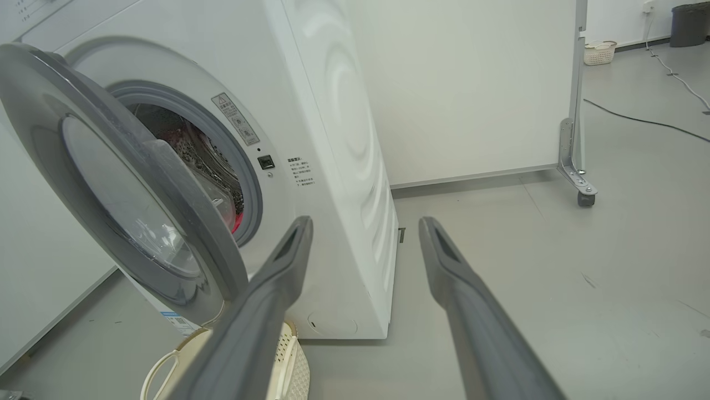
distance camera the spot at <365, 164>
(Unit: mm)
622 millimetres
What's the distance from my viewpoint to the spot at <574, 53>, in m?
0.723 metres
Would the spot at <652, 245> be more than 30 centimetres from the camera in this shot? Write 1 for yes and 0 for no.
1
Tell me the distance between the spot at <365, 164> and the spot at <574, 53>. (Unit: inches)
26.5 inches
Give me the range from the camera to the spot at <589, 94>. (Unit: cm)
154.7 centimetres
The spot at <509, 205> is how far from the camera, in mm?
914 millimetres
